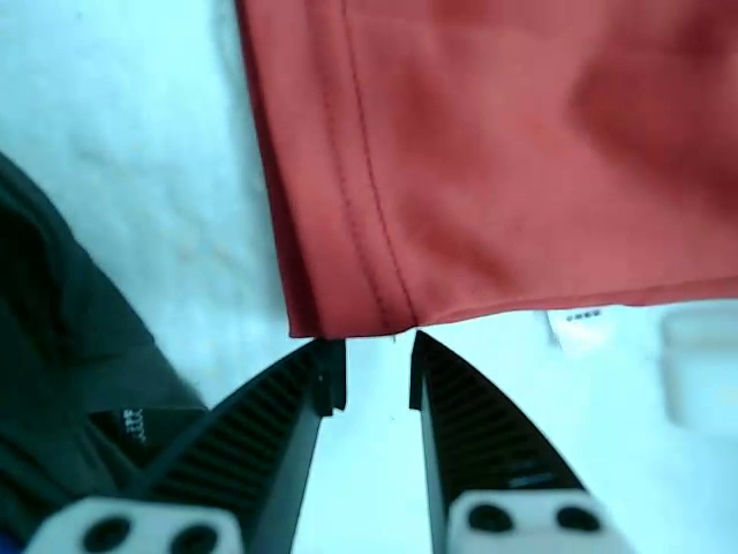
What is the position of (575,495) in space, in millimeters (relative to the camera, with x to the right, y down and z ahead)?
(31, 33, 78)

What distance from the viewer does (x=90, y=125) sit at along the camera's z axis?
0.389 feet

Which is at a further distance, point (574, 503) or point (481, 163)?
point (481, 163)

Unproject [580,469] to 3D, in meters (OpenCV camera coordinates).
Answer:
(0.062, 0.056, 0.153)

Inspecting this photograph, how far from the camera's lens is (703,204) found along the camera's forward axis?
0.411 ft

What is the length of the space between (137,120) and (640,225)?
12.0cm

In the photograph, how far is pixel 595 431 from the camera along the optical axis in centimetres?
14.8

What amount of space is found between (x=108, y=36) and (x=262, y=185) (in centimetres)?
4.4

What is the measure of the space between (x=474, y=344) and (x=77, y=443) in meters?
0.099

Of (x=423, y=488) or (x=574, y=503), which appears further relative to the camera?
(x=423, y=488)

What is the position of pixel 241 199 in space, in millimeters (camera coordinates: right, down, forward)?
(-30, -18, 124)

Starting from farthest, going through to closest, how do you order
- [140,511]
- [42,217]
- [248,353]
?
[248,353], [42,217], [140,511]

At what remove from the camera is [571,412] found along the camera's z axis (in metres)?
0.146

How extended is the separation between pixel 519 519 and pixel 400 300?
0.060 meters

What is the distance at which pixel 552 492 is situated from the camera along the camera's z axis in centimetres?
7.9

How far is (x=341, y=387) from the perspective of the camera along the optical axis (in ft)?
0.419

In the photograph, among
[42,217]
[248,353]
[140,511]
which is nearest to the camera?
[140,511]

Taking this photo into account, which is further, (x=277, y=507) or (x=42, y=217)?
(x=42, y=217)

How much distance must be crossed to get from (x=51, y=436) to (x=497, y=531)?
98 mm

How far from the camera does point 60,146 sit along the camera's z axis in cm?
12.0

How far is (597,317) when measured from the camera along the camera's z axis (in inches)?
5.33

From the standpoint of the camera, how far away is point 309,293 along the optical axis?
12.6 cm

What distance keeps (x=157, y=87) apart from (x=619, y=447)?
15.3cm
